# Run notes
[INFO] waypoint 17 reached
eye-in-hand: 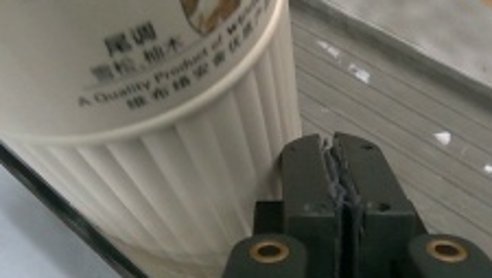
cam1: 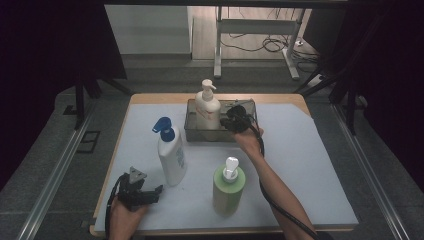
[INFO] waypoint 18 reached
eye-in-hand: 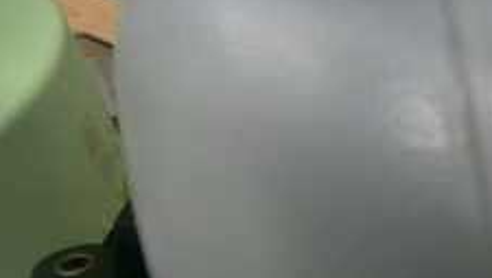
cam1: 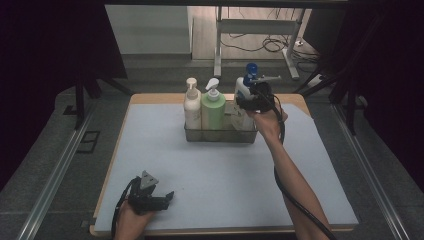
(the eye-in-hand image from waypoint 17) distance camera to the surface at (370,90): 20.5 centimeters.
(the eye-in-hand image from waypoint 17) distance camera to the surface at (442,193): 17.5 centimeters.
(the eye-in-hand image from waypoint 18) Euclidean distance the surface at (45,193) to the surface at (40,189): 0.2 centimeters.
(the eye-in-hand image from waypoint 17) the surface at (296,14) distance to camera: 23.6 centimeters.
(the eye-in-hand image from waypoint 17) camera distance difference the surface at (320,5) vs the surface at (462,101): 4.2 centimeters.
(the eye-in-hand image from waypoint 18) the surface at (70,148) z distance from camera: 12.4 centimeters.
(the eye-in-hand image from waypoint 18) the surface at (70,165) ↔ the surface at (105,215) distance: 1.8 centimeters.
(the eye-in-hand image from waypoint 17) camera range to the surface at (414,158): 18.4 centimeters.
